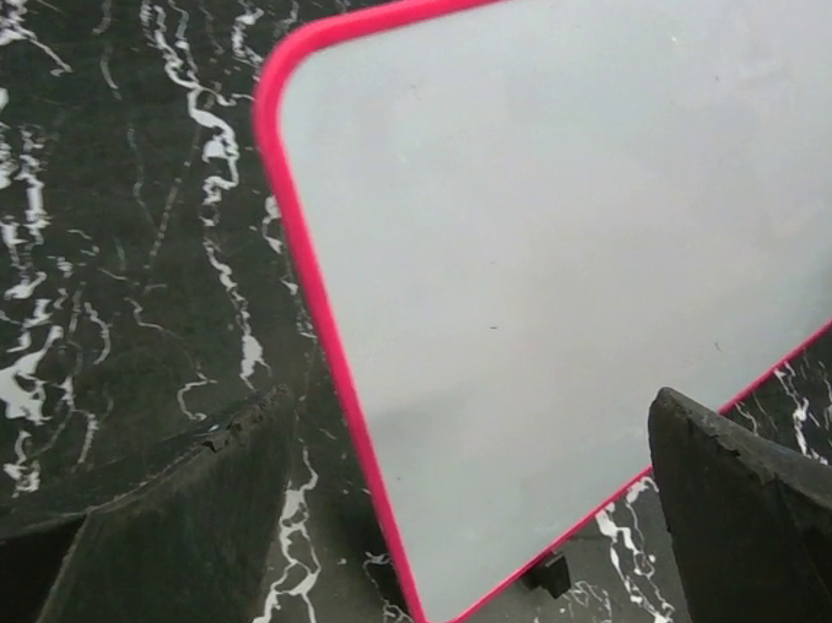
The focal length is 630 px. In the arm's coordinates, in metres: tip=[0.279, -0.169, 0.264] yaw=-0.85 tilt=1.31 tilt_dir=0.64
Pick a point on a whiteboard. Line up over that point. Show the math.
Whiteboard: pixel (574, 151)
Spot straight below the gripper: (392, 486)
Offset right in the image ~ 0.049 m
Offset up in the image ~ 0.112 m
Image right, in the arm's axes = (cos(yaw), sin(yaw)) = (cos(-0.85), sin(-0.85)) = (0.660, -0.751)
Image up, in the arm's axes = (-sin(yaw), cos(yaw)) = (0.751, 0.660)
Move = offset right * image right + offset up * image up = 0.049 * (0.660, -0.751) + 0.112 * (0.751, 0.660) = (0.116, 0.037) m
Target = tip + move = (0.279, -0.169) + (0.116, 0.037) = (0.395, -0.132) m
Distance to move = sqrt(0.116**2 + 0.037**2) = 0.122 m
Lined up before the move (within 0.02 m)? 0.122 >= 0.02, so no
